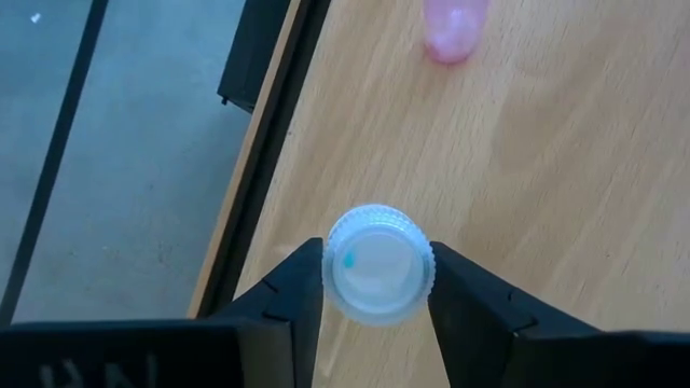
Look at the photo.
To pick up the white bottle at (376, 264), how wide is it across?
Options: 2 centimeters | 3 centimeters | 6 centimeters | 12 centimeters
3 centimeters
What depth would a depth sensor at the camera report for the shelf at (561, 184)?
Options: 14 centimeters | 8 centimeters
14 centimeters
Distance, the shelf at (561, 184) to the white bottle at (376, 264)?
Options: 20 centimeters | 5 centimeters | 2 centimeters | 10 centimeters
10 centimeters
